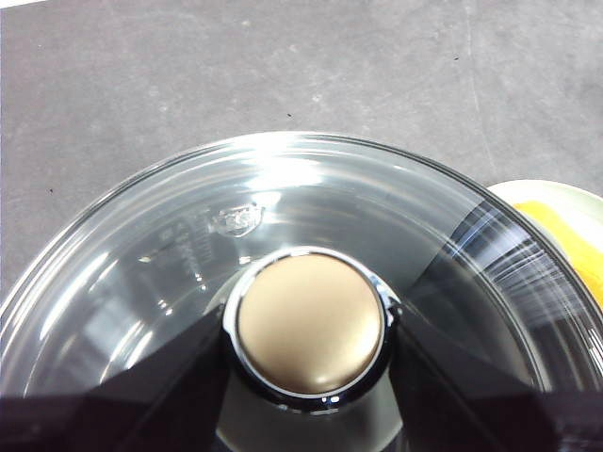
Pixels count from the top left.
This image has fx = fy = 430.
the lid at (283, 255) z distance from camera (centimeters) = 11.7
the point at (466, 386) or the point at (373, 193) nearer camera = point at (466, 386)
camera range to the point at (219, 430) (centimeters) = 11.4
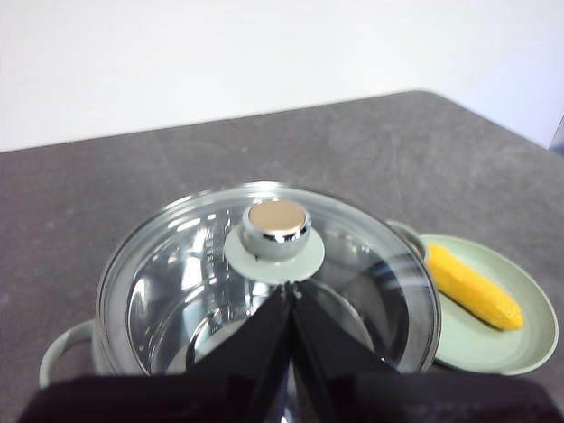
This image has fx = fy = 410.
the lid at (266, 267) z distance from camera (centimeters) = 26.7
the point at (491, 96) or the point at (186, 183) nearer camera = point at (186, 183)
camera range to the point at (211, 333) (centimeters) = 33.1
